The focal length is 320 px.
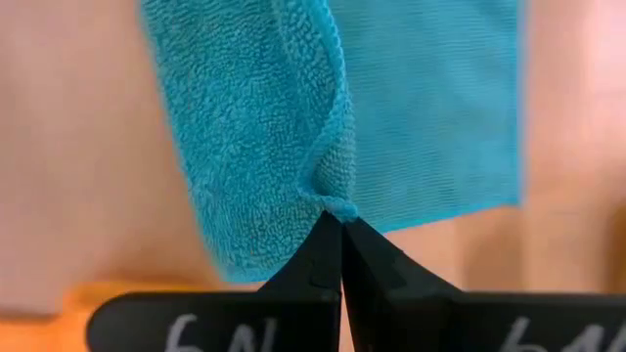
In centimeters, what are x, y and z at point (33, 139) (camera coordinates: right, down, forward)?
(-11.6, -1.6, 13.0)

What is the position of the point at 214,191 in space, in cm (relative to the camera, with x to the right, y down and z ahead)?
(-4.6, 0.6, 14.8)

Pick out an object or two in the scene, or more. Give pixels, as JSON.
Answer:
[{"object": "folded teal microfiber towel", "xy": [333, 116]}]

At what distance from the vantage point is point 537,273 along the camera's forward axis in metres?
0.208

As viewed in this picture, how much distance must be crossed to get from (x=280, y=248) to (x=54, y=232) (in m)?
0.099

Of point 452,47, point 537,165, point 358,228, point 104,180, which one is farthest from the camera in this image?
point 537,165

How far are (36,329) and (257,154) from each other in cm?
12.1

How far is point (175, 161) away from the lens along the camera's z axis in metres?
0.145

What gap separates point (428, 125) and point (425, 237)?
0.209ft

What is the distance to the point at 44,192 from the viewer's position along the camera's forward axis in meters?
0.135

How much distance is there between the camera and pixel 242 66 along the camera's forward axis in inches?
5.59

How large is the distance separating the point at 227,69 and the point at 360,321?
116mm

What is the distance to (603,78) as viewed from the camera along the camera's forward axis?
0.196 meters

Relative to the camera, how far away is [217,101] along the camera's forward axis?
0.469 ft

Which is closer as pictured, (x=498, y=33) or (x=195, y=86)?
(x=195, y=86)

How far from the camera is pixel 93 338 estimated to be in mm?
36

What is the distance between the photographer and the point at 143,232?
5.77 inches

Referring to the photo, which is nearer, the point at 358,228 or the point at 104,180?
the point at 358,228
